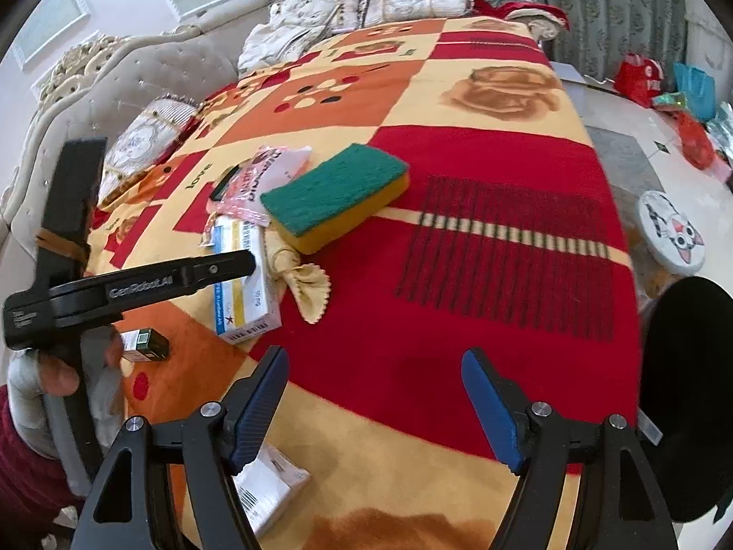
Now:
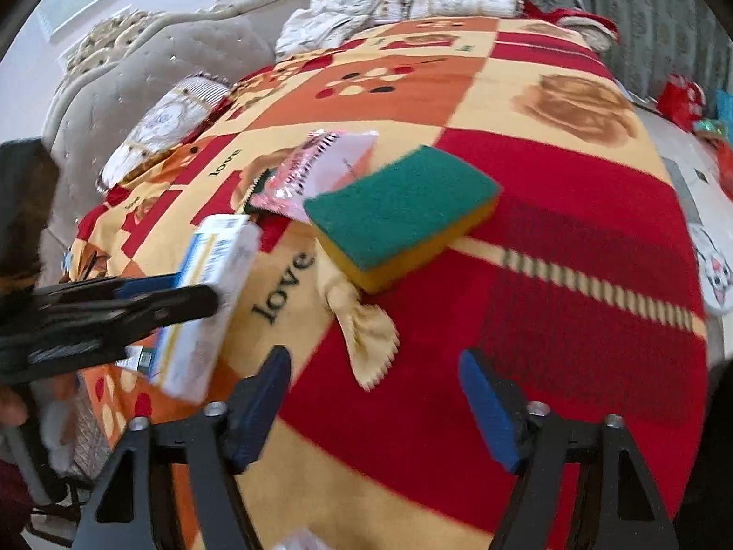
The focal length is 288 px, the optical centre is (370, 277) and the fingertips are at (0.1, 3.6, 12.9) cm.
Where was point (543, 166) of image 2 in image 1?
[460, 146]
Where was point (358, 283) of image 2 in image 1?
[298, 249]
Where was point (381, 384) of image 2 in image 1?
[322, 320]
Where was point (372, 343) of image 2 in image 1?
[311, 291]
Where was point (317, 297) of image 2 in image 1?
[267, 266]
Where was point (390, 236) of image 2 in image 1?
[318, 212]
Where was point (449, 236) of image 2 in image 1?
[370, 207]
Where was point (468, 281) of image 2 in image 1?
[388, 237]
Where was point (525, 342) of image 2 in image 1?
[438, 277]
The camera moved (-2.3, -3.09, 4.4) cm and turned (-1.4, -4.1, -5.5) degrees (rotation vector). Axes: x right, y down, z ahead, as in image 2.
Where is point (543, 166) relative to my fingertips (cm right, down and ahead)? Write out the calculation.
Same point in image 1: (460, 146)
Lens distortion: too large to triangulate
Depth by eye ≈ 18.0 cm
Right of the camera ≈ 13.3 cm
Down from the camera ≈ -8.5 cm
Offset = (right, down, depth) - fingertips = (13.3, -8.5, 18.0) - (0.1, 3.6, 12.9) = (13.2, -12.1, 5.1) cm
Would the fingertips close on that exact spot? no
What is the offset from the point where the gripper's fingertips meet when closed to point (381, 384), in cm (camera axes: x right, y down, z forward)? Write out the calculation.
Same point in image 1: (322, 320)
Lens distortion: small
Corrected for the turn = (322, 320) rotated by (1.4, 4.1, 5.5) degrees = (340, 309)
Disparity in y = 309 - 384 = -75 px
Pixels from centre = 309 - 277 = 32 px
Depth = (focal length * move down - pixels from centre * move ahead) / disparity = (288 * (-3.09) - 32 * 4.4) / (-75) = (-889.92 - 140.8) / (-75) = -1030.72 / (-75) = 13.7 cm
Right of the camera ≈ 0.6 cm
Down from the camera ≈ 5.4 cm
Offset = (right, down, depth) - fingertips = (0.6, 5.4, 13.7) - (0.1, 3.6, 12.9) = (0.5, 1.8, 0.8) cm
Would the fingertips close on that exact spot? no
